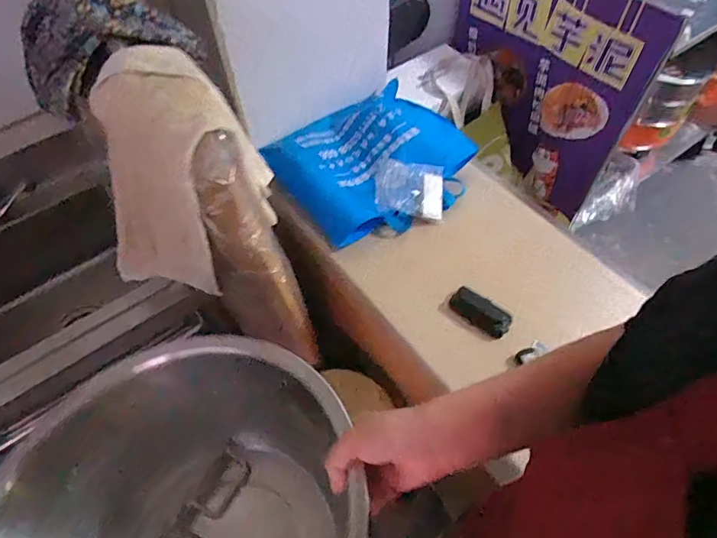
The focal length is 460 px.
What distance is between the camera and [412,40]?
1.47 meters

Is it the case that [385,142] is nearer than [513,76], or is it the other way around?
[385,142]

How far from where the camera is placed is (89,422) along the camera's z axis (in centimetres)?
54.2

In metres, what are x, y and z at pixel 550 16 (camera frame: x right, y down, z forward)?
(0.536, -0.707, 1.288)

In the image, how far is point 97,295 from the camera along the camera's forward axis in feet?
3.66

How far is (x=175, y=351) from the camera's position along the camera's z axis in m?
0.54

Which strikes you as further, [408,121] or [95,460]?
[408,121]

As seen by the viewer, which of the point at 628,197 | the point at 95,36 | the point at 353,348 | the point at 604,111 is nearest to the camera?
the point at 95,36

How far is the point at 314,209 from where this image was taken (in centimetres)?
96.9

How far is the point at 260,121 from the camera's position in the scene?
5.057ft

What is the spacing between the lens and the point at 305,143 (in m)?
1.07

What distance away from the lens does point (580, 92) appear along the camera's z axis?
52.96 inches

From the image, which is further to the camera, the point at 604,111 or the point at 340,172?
the point at 604,111

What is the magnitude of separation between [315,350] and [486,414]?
27.13 inches

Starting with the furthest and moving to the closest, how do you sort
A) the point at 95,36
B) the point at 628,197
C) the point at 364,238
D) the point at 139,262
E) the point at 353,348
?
the point at 628,197 → the point at 353,348 → the point at 364,238 → the point at 139,262 → the point at 95,36

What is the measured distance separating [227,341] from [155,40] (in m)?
0.38

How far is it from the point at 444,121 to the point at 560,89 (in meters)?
0.55

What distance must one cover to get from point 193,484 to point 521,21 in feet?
4.75

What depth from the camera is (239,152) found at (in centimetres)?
54.7

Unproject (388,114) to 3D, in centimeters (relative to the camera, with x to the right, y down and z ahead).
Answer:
(6.8, -35.6, 105.2)

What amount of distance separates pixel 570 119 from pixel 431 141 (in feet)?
2.21

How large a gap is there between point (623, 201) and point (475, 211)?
106.4 centimetres

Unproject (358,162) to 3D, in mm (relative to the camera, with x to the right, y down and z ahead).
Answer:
(0, -243, 1039)
